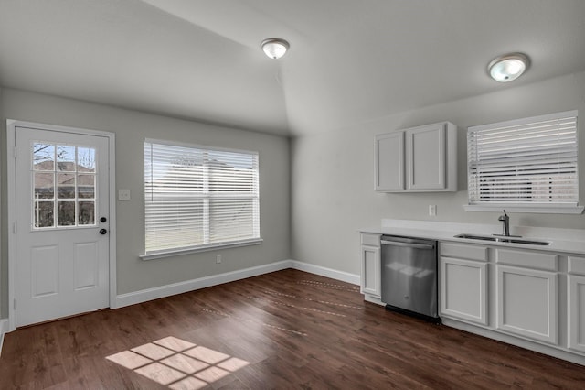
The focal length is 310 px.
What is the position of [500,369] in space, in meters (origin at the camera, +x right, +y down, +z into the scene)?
(1.60, 1.34, 2.35)

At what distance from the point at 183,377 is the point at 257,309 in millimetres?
1372

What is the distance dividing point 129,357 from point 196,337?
569mm

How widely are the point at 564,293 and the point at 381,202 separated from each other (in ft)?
7.00

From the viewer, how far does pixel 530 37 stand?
260 centimetres

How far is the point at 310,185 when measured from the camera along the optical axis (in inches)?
206

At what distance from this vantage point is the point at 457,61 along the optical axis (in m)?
3.03

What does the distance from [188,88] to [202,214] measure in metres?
1.77

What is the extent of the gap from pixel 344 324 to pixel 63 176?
341 centimetres

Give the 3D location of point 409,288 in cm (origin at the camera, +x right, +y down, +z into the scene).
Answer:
(127, 102, 332)

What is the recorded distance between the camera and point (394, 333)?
295 centimetres

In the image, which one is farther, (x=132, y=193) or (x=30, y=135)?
(x=132, y=193)

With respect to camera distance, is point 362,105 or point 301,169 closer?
point 362,105

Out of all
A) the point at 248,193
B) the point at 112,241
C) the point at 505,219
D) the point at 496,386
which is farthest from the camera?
the point at 248,193

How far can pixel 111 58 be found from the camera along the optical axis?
2975 millimetres

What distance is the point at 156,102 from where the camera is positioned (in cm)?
375

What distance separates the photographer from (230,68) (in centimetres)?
347

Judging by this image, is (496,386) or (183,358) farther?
(183,358)

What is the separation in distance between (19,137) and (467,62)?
4529 mm

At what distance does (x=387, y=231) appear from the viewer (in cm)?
366

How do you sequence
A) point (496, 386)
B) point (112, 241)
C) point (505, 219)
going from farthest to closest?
point (112, 241) → point (505, 219) → point (496, 386)

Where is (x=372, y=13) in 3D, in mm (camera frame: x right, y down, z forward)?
(713, -1618, 2727)

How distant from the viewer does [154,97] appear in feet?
12.0
